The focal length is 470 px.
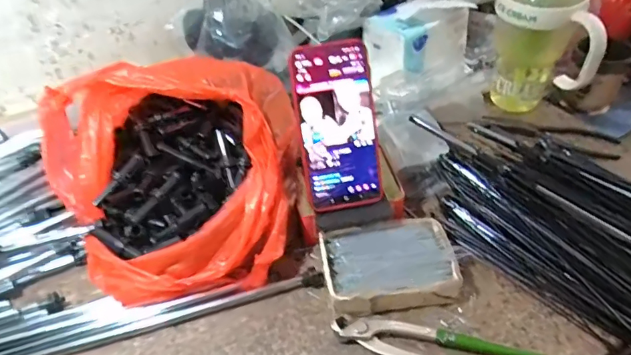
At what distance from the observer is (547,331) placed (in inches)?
17.33

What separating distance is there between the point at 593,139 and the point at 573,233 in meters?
0.236

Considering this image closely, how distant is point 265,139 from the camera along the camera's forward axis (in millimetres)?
497

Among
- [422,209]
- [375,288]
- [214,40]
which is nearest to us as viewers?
[375,288]

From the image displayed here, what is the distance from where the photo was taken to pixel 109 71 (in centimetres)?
52.0

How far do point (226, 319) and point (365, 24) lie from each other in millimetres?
492

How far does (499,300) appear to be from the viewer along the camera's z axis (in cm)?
47.1

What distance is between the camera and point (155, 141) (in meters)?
0.551

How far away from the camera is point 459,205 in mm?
531

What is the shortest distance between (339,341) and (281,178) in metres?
0.172

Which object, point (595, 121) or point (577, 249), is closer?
point (577, 249)

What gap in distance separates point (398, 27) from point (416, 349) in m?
0.445

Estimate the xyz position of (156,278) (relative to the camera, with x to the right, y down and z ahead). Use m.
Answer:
(-0.154, 0.098, 0.453)

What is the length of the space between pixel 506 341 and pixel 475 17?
536mm

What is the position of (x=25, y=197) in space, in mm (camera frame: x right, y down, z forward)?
(-347, 24, 563)

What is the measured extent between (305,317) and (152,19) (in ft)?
1.667

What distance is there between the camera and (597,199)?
1.579 ft

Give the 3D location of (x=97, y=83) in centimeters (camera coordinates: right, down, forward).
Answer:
(-23.8, -10.3, 51.5)

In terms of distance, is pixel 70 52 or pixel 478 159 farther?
pixel 70 52

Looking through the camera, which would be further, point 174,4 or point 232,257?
point 174,4

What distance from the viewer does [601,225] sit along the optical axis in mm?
466

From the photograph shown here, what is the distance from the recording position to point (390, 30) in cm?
68.7

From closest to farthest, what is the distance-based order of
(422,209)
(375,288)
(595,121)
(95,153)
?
(375,288)
(95,153)
(422,209)
(595,121)
